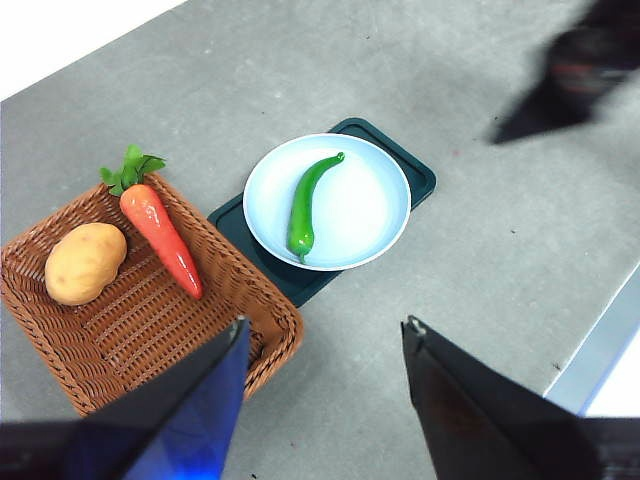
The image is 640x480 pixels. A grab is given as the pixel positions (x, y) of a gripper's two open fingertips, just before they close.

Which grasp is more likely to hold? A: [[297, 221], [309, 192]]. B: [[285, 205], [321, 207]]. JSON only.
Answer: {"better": "B", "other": "too_narrow"}

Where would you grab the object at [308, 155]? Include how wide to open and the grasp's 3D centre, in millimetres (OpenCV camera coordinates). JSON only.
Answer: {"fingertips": [[284, 205], [321, 205]], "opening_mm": 45, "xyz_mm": [-30, -43, 553]}

